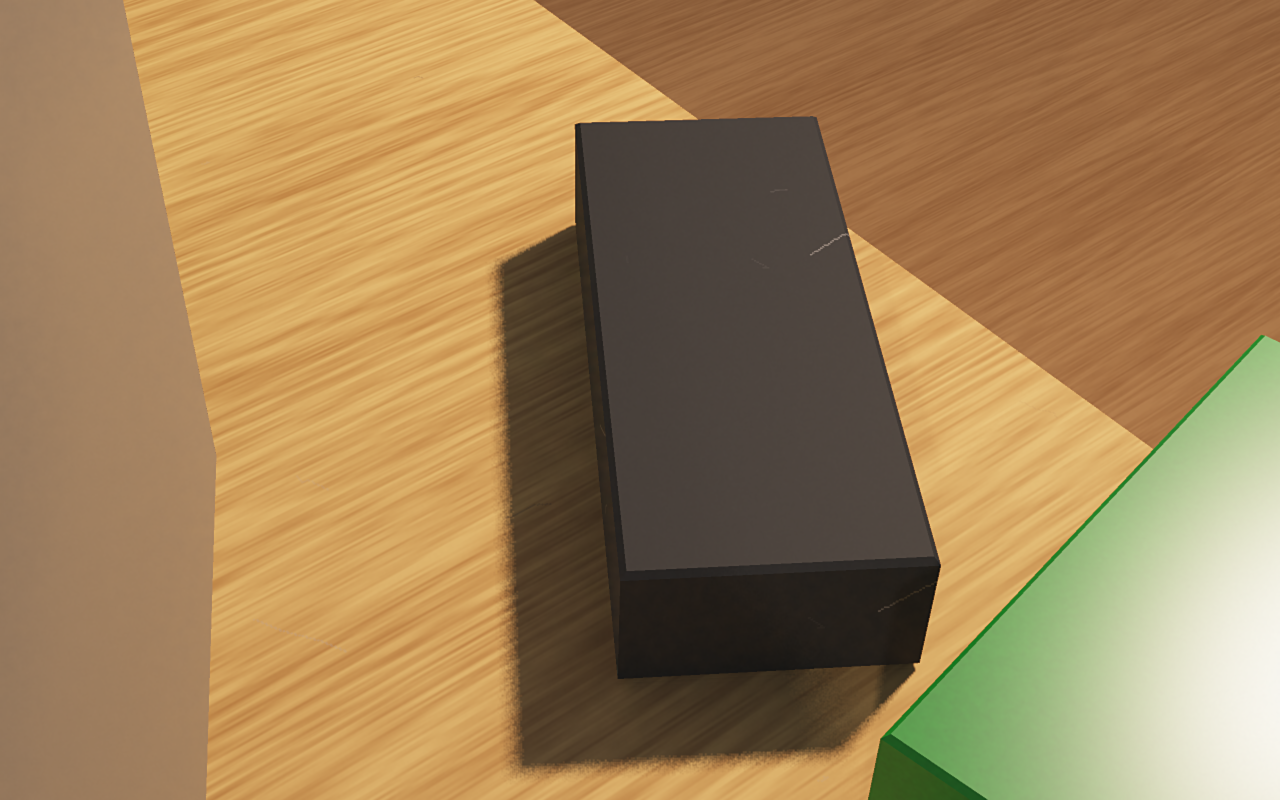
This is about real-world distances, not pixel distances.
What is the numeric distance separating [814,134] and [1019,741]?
12.7 cm

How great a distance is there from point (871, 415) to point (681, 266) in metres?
0.038

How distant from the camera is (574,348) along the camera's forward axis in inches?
10.23

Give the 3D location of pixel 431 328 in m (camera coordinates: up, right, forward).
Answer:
(0.011, -0.032, 0.262)

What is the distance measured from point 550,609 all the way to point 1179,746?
8.7cm

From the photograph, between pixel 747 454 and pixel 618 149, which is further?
pixel 618 149

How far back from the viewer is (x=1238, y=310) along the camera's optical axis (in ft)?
5.205

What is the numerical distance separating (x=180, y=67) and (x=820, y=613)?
17.1 centimetres

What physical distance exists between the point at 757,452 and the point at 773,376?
0.014 metres

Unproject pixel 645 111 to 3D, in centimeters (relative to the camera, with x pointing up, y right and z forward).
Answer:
(5.1, 0.1, 30.6)

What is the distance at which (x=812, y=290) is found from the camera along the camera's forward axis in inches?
9.43

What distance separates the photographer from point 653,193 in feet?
0.836

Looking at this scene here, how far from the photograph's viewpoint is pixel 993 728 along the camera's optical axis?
16.4cm

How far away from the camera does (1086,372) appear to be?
1519 mm

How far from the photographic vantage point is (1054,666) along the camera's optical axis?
170 mm

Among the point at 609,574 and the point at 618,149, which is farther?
the point at 618,149

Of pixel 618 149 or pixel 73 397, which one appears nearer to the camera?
pixel 73 397

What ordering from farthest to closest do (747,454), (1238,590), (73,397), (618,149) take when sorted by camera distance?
1. (618,149)
2. (747,454)
3. (1238,590)
4. (73,397)

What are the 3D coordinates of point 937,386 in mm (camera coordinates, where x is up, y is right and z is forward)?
(2, 44, 256)

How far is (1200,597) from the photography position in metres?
0.177

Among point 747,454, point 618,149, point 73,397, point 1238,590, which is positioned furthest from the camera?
point 618,149

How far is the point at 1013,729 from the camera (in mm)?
164

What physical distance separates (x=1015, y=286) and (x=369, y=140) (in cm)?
136.6
